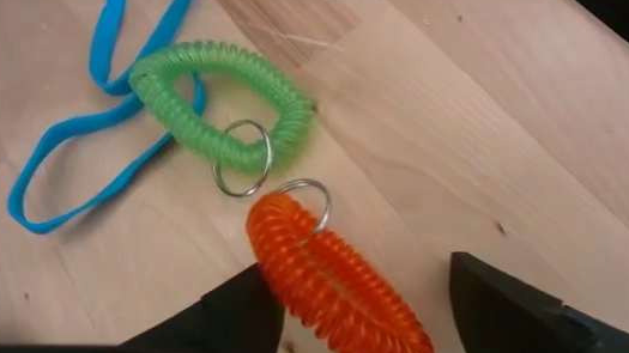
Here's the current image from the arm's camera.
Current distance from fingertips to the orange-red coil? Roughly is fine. 1 inch in a straight line.
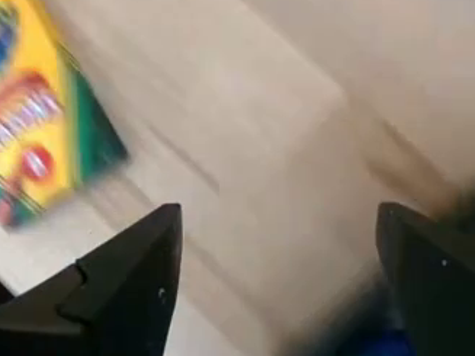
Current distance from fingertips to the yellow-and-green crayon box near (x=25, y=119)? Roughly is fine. 6 inches in a straight line.
